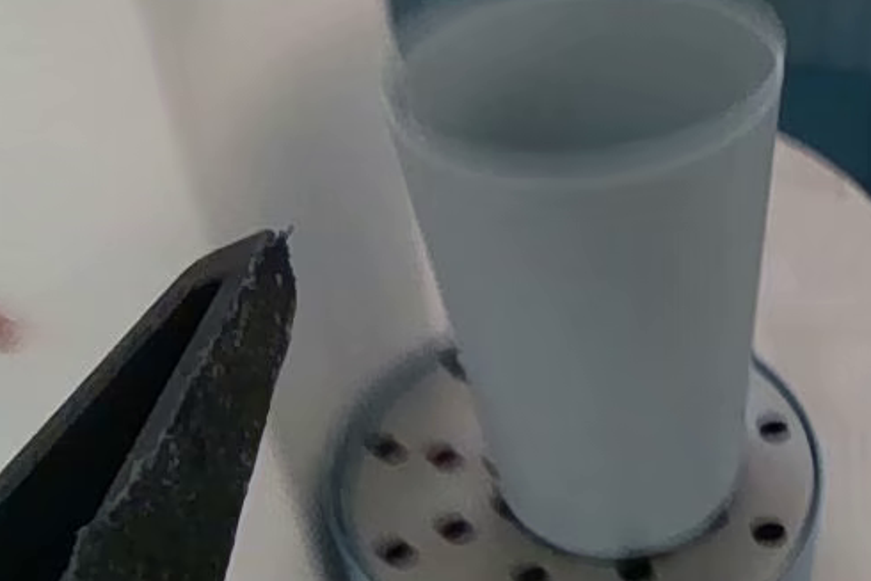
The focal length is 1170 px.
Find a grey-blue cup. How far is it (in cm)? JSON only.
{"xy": [585, 84], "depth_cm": 27.6}
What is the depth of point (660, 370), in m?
0.246
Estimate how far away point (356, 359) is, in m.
0.306
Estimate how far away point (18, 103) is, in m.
0.207
